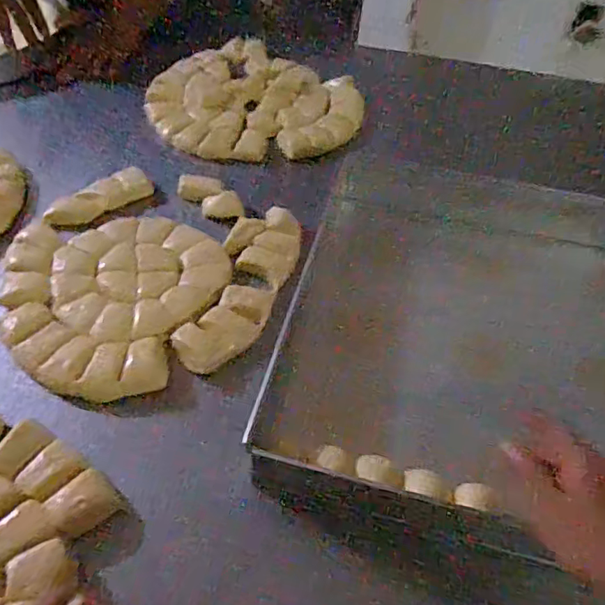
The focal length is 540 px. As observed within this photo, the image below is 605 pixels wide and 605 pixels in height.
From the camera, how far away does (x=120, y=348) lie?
0.500 meters

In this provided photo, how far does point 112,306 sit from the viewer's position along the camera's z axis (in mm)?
527

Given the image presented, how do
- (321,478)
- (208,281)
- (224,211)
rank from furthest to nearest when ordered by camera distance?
(224,211)
(208,281)
(321,478)

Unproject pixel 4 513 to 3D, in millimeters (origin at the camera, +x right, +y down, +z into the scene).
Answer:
(-217, 153, 391)

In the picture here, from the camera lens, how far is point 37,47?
85.4 cm

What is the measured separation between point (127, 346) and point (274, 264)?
0.171 meters

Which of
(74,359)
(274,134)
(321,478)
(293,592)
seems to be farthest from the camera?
(274,134)

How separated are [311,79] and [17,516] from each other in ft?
2.371

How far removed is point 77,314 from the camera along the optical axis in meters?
0.522

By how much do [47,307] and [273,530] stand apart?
1.015 feet

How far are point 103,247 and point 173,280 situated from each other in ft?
0.289

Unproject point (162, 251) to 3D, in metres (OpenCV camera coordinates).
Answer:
(-0.152, -0.055, 0.583)

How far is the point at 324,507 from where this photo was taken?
0.402 meters

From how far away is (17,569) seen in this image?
36.9 cm

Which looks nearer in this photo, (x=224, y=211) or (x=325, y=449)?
(x=325, y=449)

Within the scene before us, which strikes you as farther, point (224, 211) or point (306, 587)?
point (224, 211)

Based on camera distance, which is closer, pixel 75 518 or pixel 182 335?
pixel 75 518

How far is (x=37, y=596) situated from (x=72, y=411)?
0.493ft

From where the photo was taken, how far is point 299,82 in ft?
2.764

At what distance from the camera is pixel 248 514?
407mm

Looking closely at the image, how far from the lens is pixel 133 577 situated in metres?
0.372

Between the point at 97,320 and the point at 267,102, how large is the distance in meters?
0.454

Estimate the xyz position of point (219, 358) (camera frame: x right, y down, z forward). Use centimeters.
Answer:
(-7.9, 5.3, 51.1)
